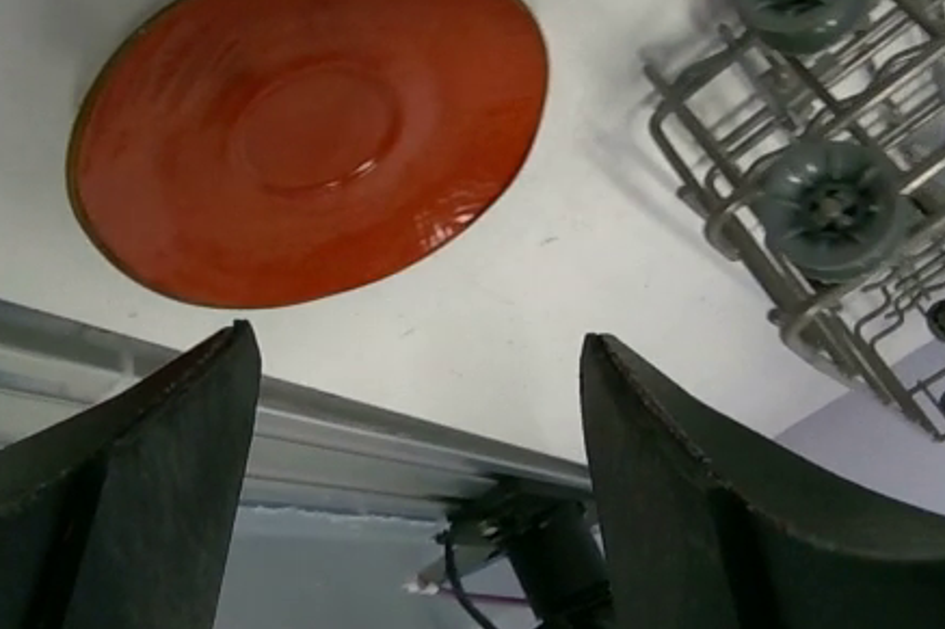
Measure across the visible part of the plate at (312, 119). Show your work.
Physical size ≈ 11.7 cm
Opposite edges: (70, 188), (546, 69)
Size in pixels = sqrt((546 - 70)^2 + (188 - 69)^2) = 491 px
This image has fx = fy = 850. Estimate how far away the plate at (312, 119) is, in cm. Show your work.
Depth = focal length * physical size / size in pixels = 850 * 11.7 / 491 = 20.3 cm
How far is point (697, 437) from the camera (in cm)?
9.5
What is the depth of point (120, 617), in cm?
9.1
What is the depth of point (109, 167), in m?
0.186
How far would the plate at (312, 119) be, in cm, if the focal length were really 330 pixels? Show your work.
Depth = focal length * physical size / size in pixels = 330 * 11.7 / 491 = 7.9 cm
